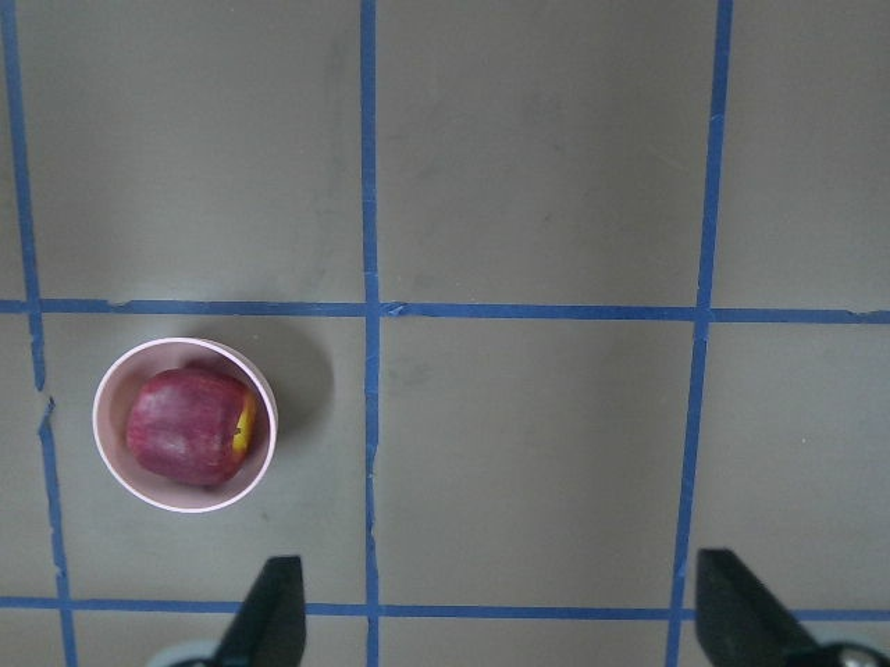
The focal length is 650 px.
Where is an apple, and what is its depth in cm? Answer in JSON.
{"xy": [189, 424], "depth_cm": 40.9}
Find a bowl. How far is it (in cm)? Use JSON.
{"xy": [159, 355], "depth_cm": 44.9}
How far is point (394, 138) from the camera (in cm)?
43.9
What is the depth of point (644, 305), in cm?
45.8
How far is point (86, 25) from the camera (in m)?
0.427
